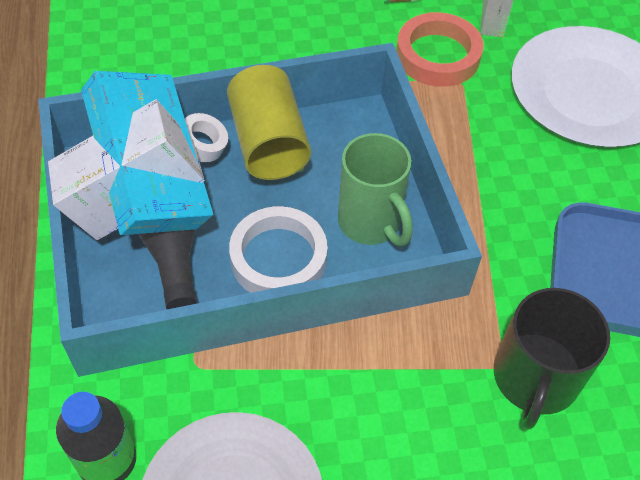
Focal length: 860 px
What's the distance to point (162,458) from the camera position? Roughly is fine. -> ~769 mm
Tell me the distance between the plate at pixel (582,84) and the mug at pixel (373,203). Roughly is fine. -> ~371 mm
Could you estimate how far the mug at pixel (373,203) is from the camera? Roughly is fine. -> ~857 mm
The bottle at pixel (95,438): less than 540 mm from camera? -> nope
